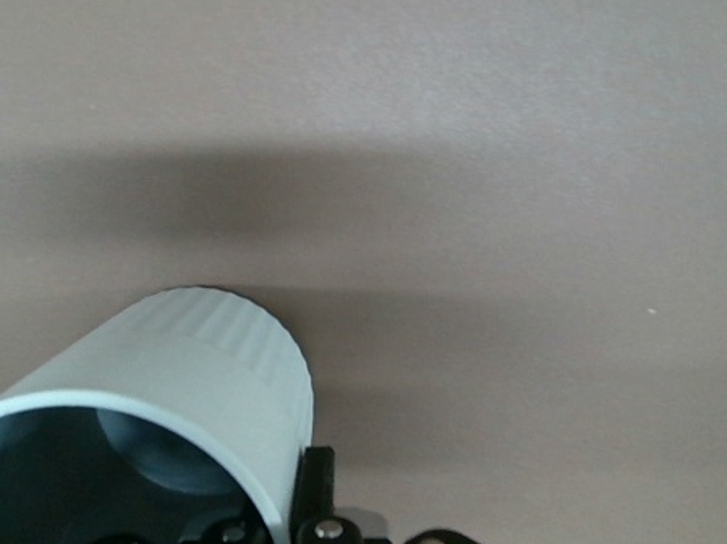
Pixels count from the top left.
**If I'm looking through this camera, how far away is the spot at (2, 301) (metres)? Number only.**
0.207

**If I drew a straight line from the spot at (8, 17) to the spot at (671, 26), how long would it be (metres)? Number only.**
0.207

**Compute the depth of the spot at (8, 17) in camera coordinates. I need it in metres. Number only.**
0.189

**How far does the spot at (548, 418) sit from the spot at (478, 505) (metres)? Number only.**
0.040

